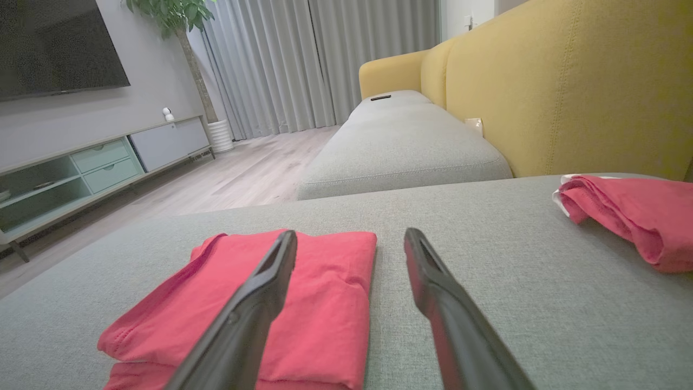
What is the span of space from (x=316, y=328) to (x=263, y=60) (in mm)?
4125

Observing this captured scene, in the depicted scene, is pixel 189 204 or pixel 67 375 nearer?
pixel 67 375

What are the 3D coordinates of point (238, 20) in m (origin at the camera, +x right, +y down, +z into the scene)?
(-1.387, -2.517, 3.341)

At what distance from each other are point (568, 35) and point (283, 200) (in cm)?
134.0

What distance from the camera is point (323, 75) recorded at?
3.53 m

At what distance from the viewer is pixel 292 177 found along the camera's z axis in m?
1.90

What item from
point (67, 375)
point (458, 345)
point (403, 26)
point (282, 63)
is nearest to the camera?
point (458, 345)

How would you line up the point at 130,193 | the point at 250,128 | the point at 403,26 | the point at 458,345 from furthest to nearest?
1. the point at 250,128
2. the point at 403,26
3. the point at 130,193
4. the point at 458,345

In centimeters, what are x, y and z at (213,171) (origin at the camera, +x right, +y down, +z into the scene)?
(-125.4, -42.5, 250.0)

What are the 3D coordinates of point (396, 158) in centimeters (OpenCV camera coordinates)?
(12.8, -14.8, 68.6)

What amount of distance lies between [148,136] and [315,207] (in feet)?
8.20

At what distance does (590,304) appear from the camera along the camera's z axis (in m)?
0.19

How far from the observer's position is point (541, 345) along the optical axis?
6.91 inches

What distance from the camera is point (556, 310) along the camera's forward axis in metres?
0.19

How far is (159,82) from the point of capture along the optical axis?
9.064ft

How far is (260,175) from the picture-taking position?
6.925ft

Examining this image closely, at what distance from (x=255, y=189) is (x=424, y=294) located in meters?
1.84

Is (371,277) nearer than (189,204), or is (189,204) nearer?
(371,277)

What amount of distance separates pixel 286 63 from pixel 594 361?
4.08 meters

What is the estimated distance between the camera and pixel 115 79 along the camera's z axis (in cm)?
219.1

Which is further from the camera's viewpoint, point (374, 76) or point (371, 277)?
point (374, 76)

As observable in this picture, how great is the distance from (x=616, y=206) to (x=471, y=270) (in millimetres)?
136

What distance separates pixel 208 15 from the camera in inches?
114.35
